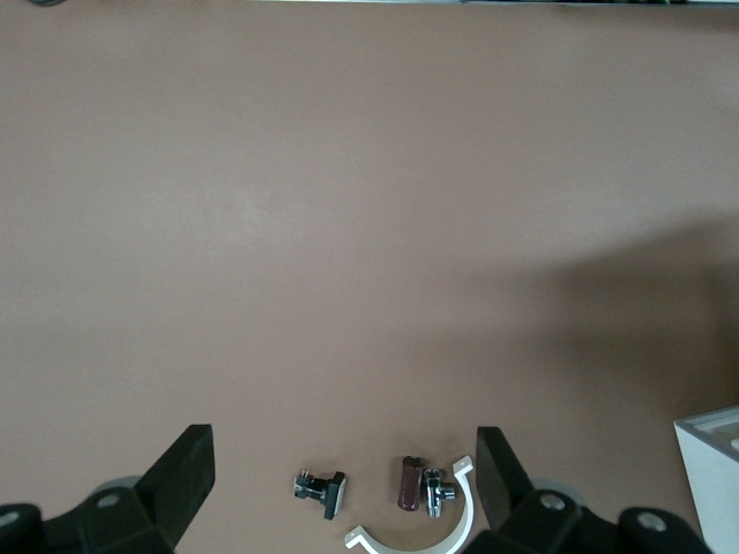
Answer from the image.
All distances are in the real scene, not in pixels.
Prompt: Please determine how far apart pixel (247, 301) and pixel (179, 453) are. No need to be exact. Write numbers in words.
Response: Forty-seven centimetres.

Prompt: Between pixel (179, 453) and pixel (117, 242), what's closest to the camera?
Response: Pixel (179, 453).

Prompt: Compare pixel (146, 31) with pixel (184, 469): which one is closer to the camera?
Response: Pixel (184, 469).

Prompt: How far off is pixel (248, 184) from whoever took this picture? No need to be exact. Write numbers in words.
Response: Fifty-seven centimetres.

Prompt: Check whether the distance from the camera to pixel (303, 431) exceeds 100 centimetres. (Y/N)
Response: N.

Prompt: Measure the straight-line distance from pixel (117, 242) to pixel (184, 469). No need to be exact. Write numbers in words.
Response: Fifty-five centimetres.

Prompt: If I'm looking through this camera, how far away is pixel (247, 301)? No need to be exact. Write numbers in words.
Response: Fifty-nine centimetres.

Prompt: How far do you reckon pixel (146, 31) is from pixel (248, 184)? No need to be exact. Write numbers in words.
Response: Twenty-three centimetres.

